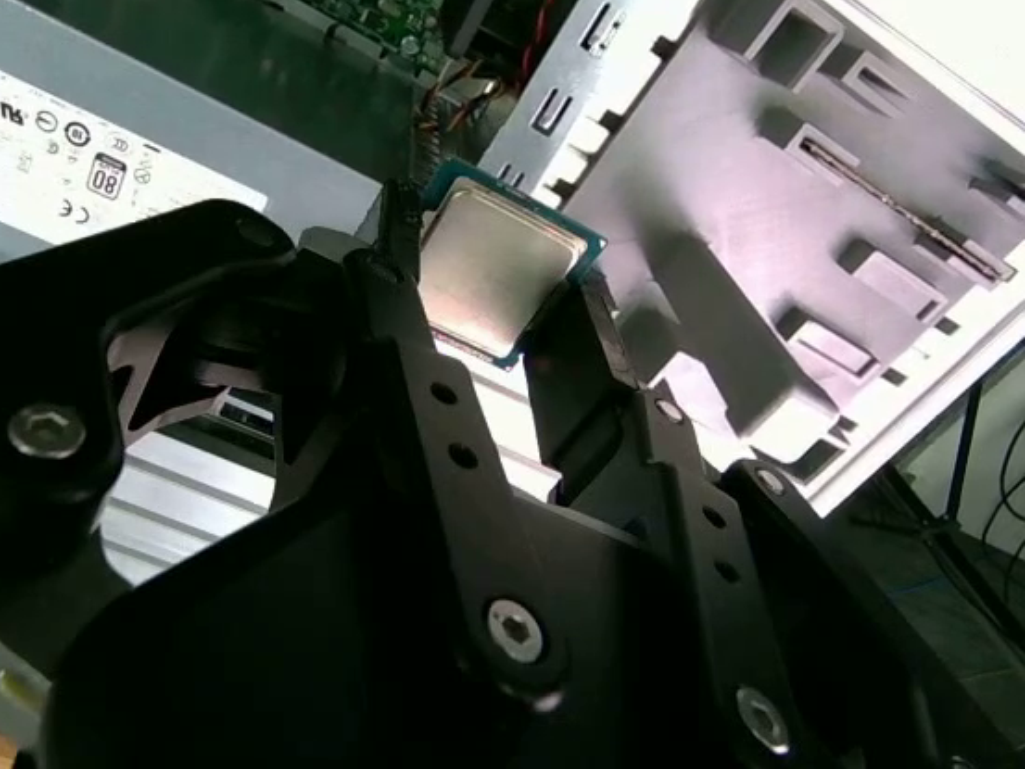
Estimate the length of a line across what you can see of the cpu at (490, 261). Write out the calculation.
True span ~ 3.4 cm
Opposite edges: (448, 338), (525, 199)
Span in pixels = sqrt((525 - 448)**2 + (338 - 199)**2) = 159 px
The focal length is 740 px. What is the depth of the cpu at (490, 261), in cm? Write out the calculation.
Distance from the camera = focal length * true span / span in pixels = 740 * 3.4 / 159 = 15.8 cm
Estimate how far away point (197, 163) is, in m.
0.201
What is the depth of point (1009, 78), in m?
0.343
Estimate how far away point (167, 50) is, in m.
0.204
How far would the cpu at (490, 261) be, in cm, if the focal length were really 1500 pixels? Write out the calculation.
Distance from the camera = focal length * true span / span in pixels = 1500 * 3.4 / 159 = 32.1 cm
